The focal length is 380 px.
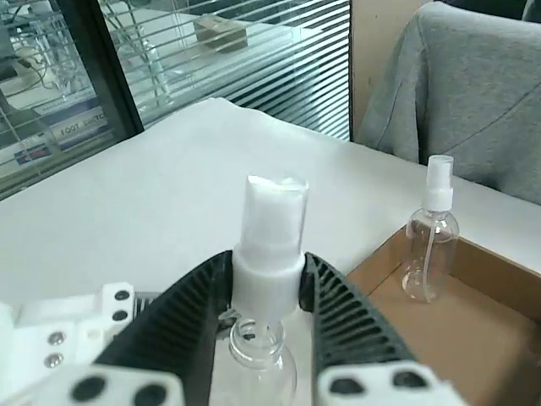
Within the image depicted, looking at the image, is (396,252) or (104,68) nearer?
(396,252)

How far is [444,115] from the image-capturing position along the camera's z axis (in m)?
0.553

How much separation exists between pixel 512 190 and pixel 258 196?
0.536 m

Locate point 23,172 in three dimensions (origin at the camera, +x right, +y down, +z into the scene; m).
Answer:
(-0.482, -0.057, 0.725)

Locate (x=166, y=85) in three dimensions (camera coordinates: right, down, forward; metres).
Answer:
(-0.250, -0.266, 0.867)

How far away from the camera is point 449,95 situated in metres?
0.530

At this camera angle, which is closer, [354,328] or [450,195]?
[354,328]

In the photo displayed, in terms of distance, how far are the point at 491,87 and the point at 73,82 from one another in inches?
27.98

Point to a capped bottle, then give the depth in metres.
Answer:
(428, 242), 0.375 metres

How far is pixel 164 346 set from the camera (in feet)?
0.287

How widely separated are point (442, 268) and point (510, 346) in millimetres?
88

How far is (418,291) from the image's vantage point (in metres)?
0.398

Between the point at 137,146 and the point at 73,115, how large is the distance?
0.154 metres

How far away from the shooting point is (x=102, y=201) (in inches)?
23.50

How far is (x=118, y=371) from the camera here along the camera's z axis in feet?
0.245

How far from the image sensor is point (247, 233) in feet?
0.405

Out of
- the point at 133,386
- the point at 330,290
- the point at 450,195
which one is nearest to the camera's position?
the point at 133,386

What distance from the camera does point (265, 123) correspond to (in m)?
0.746
